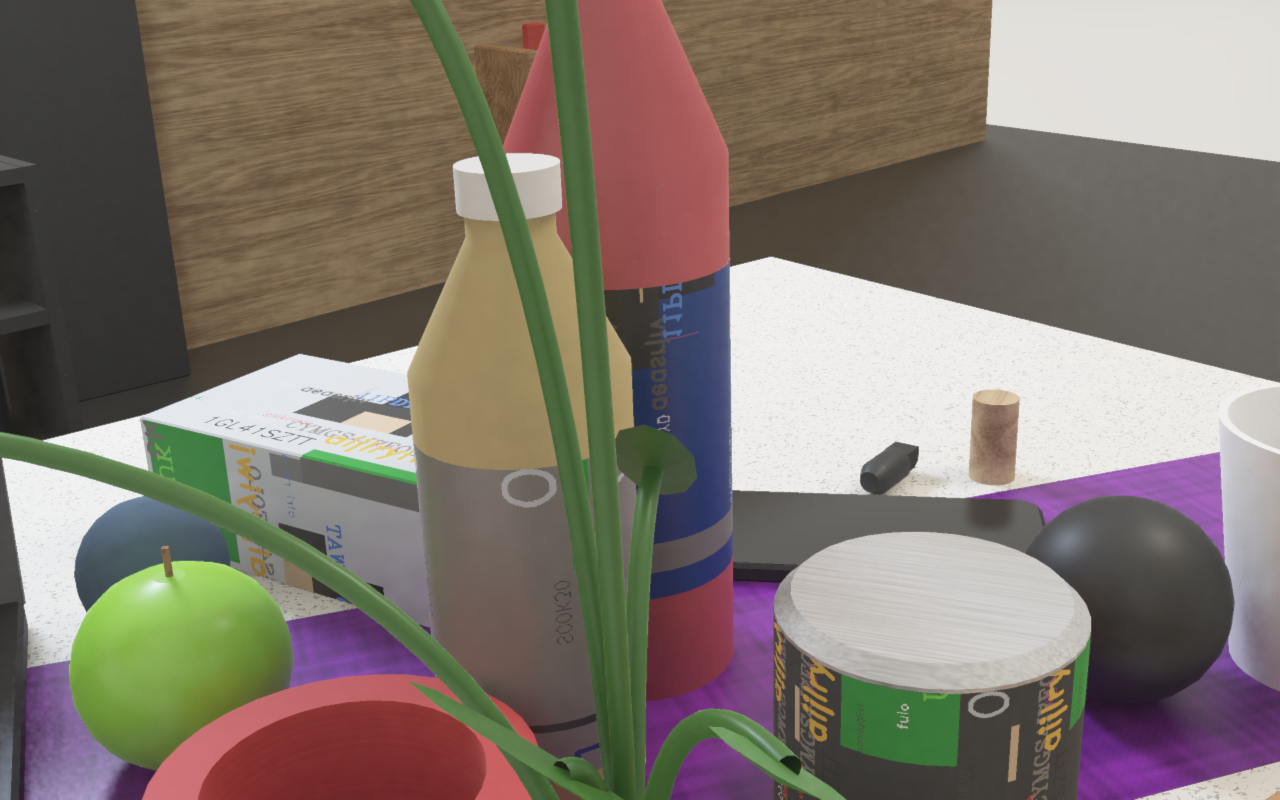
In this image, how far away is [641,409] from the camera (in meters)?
0.46

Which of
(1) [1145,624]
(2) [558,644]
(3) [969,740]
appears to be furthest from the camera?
(1) [1145,624]

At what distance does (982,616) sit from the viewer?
326 mm

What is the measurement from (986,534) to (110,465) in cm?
43.8

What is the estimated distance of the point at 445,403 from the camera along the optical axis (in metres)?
0.40

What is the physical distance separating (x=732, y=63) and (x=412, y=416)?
161.59 inches

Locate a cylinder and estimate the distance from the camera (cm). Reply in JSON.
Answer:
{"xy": [993, 437], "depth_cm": 65.6}

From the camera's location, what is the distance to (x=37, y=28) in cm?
272.6

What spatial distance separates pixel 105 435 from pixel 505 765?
463 mm

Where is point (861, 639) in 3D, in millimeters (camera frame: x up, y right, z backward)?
(-54, 50, -318)

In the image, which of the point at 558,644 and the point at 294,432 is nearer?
the point at 558,644

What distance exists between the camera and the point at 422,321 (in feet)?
11.26

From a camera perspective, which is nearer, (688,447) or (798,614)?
(798,614)

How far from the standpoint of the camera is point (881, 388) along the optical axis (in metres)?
0.79

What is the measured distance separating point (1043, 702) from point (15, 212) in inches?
53.43

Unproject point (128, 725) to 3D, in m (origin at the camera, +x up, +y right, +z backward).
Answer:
(-0.100, -0.158, -0.438)

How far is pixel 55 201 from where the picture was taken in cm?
282.7

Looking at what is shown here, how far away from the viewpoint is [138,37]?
285.0 centimetres
